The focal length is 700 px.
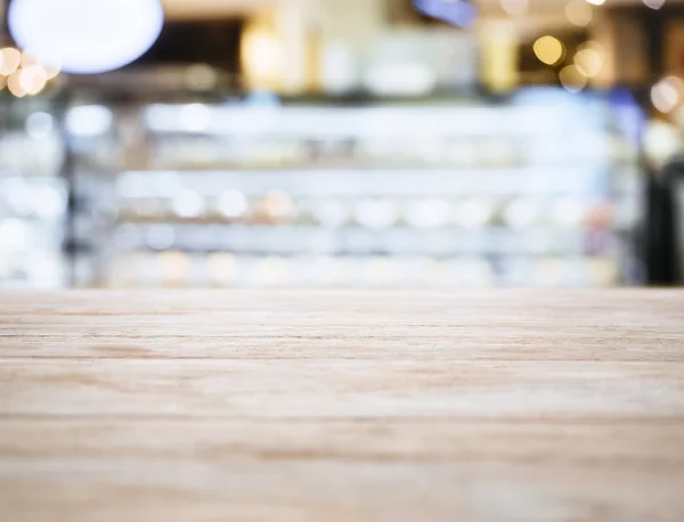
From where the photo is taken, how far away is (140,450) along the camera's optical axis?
0.39 meters

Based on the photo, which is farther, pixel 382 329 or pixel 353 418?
pixel 382 329

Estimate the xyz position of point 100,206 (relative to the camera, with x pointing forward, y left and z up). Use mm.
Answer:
(3730, 1288, 289)

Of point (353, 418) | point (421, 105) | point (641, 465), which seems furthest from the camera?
point (421, 105)

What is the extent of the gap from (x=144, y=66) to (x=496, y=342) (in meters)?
9.01

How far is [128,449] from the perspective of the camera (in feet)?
1.28

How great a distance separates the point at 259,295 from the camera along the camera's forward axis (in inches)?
41.1

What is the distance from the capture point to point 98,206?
3.73m

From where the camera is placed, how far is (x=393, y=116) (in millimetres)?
3705

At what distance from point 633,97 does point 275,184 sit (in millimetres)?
1876

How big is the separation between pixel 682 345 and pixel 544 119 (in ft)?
10.3

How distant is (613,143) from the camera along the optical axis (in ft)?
12.0

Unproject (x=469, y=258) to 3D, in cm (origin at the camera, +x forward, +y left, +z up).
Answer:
(371, -68, 2)

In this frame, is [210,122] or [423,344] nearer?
[423,344]

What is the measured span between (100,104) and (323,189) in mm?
1277

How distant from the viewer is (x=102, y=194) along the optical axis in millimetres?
3725

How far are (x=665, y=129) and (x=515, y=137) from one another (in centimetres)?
185

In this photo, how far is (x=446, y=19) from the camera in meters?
6.38

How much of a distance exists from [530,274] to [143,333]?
3196mm

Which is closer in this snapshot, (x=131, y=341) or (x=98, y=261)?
(x=131, y=341)

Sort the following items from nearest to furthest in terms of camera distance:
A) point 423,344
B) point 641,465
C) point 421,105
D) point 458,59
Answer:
point 641,465
point 423,344
point 421,105
point 458,59

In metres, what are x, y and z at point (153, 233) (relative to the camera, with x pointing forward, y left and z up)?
(3.80, 1.03, 0.15)

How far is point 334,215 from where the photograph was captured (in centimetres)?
371
